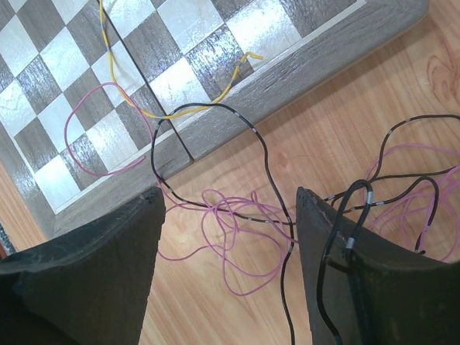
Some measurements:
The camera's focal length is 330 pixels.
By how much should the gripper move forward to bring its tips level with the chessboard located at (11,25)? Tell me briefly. 128 millimetres from the fingertips.
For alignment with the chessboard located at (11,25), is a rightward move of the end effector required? no
